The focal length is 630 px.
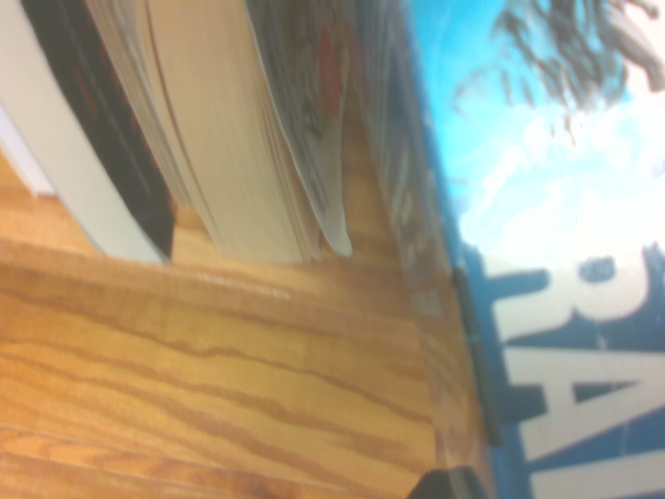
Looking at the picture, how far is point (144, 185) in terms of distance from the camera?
0.625ft

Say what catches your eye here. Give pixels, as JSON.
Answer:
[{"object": "shelf board", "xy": [208, 373]}]

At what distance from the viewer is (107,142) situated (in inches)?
6.75
